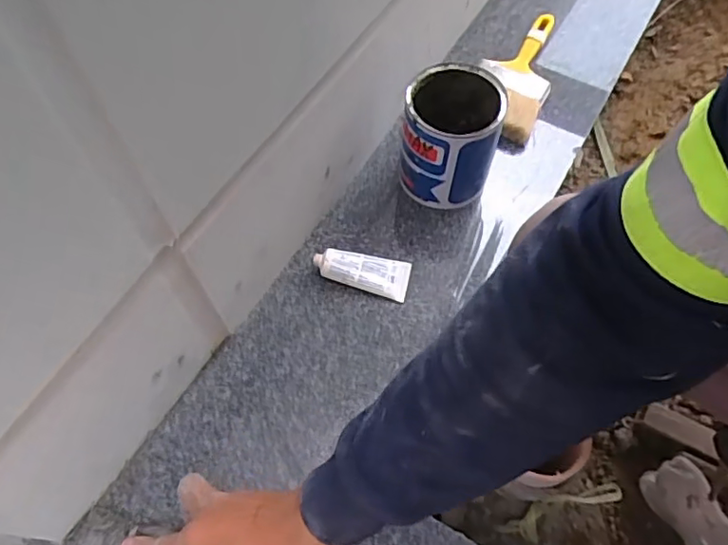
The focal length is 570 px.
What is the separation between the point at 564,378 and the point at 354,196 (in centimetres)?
40.7

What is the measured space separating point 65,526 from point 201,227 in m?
0.275

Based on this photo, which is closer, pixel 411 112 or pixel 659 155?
pixel 659 155

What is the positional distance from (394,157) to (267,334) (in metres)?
0.269

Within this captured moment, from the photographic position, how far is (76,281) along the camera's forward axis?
13.75 inches

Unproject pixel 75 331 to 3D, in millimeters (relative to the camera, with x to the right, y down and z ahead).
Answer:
(-185, 38, 362)

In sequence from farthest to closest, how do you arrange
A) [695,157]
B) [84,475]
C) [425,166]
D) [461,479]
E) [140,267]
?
[425,166] > [84,475] > [140,267] > [461,479] > [695,157]

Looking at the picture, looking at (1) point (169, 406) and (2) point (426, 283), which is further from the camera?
(2) point (426, 283)

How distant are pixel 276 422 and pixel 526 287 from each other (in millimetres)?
315

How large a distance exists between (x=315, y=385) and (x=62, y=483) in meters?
0.223

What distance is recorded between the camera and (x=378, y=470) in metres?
0.337

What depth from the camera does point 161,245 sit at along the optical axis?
1.330 feet

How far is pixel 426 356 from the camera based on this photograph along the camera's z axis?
1.097ft

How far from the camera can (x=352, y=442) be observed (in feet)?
1.183

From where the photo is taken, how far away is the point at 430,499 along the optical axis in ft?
1.104

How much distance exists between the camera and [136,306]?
414mm

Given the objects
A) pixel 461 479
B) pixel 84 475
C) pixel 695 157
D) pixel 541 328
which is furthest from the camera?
pixel 84 475

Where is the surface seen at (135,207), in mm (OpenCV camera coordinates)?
(-146, -42, 361)

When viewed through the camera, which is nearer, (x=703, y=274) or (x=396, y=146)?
(x=703, y=274)

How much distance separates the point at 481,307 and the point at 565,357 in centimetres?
5.1

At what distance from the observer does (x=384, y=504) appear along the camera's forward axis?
340 mm

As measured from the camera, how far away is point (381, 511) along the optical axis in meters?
0.341

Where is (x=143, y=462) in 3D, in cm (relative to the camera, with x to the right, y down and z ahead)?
(-20.1, 17.3, 51.3)
